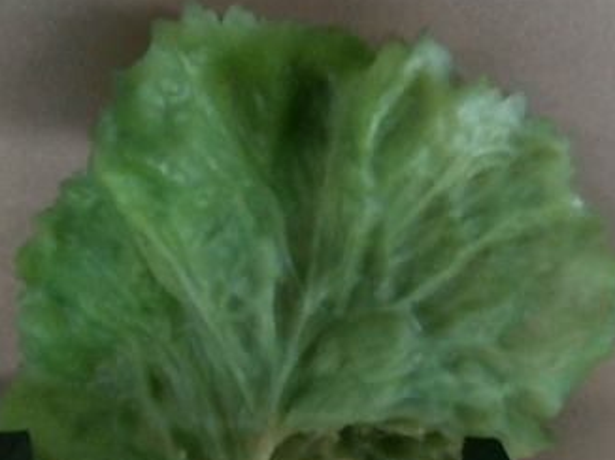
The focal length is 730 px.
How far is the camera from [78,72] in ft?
0.464

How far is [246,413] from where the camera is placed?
0.485 ft

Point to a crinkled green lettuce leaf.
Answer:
(308, 302)

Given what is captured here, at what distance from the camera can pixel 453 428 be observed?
15.4 centimetres

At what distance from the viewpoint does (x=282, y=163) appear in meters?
0.138

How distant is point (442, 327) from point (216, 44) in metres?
0.071

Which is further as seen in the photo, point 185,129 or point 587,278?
point 587,278

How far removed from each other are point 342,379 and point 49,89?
3.21 inches

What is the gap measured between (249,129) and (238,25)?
0.065ft

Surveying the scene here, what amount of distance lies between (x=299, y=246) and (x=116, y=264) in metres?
0.038

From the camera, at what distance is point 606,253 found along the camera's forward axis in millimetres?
154

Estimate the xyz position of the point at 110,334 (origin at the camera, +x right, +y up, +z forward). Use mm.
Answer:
(-41, -22, 153)

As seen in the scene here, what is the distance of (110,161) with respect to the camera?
0.134 metres

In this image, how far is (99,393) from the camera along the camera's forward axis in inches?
6.05

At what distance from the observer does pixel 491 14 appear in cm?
14.0

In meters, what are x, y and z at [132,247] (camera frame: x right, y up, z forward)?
(-0.035, -0.003, 0.148)
